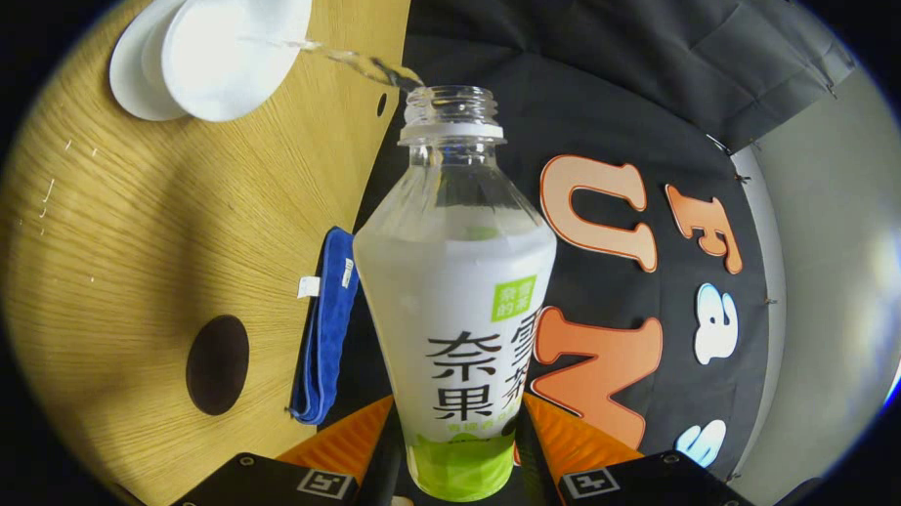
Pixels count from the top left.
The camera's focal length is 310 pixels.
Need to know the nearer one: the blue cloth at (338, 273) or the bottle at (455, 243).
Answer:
the bottle
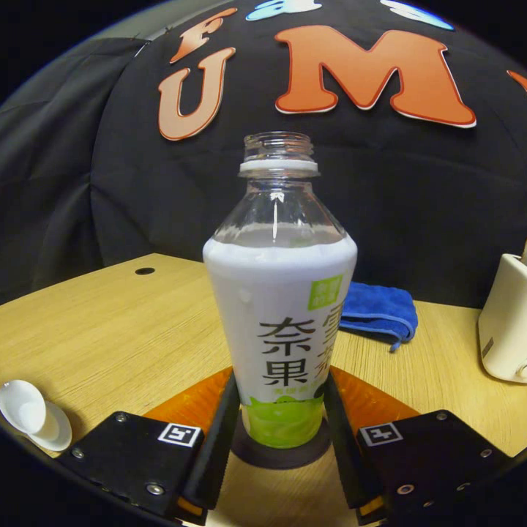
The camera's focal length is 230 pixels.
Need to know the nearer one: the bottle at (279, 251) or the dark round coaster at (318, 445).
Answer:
the bottle
